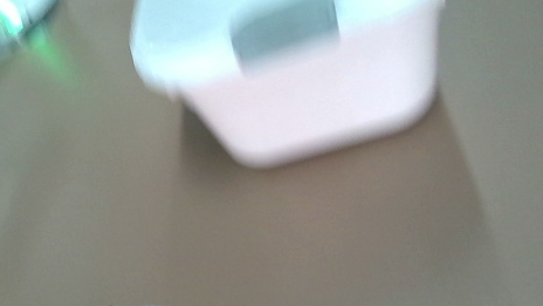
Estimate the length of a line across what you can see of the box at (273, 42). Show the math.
Physical size ≈ 20.5 cm
Edge pixels: (131, 42), (435, 42)
Size in pixels = 435 - 131 = 304 px
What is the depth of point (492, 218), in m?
0.307
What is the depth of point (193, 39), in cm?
29.3
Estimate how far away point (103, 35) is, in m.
0.674
